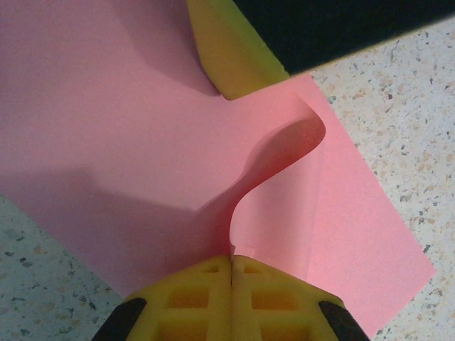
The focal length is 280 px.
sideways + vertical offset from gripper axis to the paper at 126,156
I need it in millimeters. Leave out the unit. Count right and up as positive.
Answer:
(-34, 36)
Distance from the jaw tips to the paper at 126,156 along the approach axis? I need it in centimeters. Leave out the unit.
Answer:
1.4
